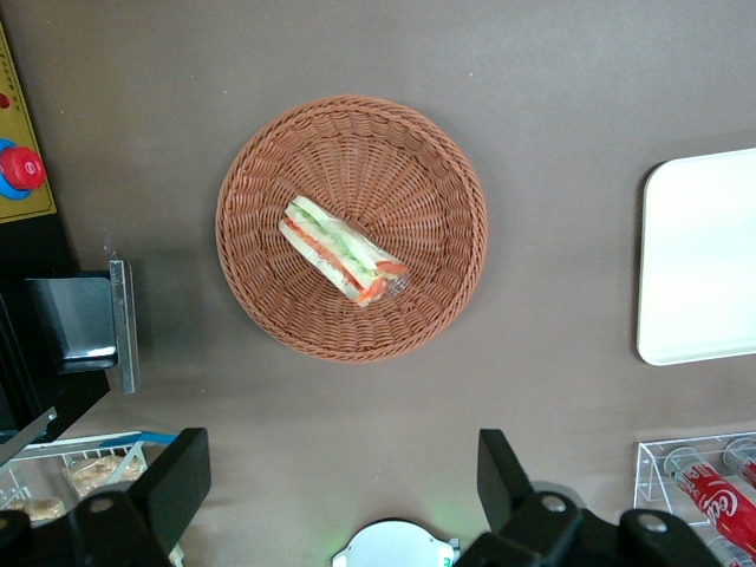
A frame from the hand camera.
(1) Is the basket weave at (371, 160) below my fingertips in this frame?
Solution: No.
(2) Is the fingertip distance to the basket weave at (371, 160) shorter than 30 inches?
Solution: Yes.
